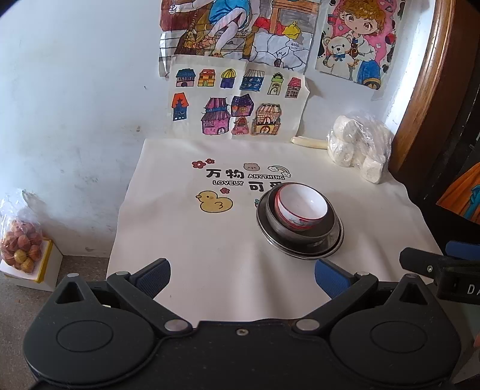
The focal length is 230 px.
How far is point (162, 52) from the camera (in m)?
0.42
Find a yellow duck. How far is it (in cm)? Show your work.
Location: (210, 203)
Opposite edges: (196, 195), (228, 209)
Apparent span = √((228 − 196)² + (209 − 195)²) = 35 px
Real span ≈ 7.0 cm
Distance = focal length × real span ÷ apparent span = 230 × 7.0 ÷ 35 = 46.0 cm
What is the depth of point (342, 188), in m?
0.53
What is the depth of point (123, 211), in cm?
37.0
